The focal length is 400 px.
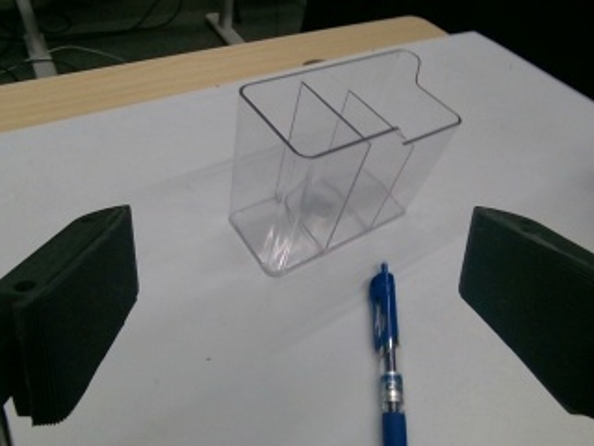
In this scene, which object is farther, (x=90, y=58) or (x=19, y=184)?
(x=90, y=58)

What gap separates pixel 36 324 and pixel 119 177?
0.25 meters

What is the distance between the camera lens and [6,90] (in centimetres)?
35.7

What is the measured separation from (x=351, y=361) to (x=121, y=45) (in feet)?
5.67

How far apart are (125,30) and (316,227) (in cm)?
178.8

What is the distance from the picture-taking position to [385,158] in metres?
0.22

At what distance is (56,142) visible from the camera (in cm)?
29.8

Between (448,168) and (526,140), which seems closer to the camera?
(448,168)

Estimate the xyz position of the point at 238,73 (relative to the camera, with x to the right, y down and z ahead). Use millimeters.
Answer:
(-65, -164, 439)

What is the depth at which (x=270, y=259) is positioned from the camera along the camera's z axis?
0.26m

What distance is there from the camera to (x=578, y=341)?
0.241 ft

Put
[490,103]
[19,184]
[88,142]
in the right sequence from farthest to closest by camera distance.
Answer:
[490,103] > [88,142] > [19,184]

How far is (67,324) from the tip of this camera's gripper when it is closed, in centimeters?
6.4

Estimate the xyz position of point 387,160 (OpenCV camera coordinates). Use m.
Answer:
(0.049, -0.034, 0.226)

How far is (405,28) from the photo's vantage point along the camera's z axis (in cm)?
58.9

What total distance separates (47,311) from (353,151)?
159mm

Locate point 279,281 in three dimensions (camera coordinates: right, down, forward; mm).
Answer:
(-11, 37, 256)

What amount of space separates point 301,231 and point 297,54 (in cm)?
32.8

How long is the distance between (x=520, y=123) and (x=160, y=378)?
1.386ft

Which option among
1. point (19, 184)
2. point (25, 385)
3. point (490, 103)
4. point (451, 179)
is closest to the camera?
point (25, 385)

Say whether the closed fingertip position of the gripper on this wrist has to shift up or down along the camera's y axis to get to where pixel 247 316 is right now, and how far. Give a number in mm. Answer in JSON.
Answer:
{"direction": "down", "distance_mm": 53}

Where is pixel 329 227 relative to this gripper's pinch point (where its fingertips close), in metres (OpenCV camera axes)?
(0.017, 0.001, 0.139)

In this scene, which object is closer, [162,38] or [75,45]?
[75,45]

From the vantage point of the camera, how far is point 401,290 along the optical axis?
0.27 meters

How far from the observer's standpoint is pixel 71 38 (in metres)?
1.55

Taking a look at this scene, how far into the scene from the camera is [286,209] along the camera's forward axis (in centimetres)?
21.4

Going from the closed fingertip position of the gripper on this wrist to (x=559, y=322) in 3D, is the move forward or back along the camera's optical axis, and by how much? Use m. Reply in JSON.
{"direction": "back", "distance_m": 0.035}
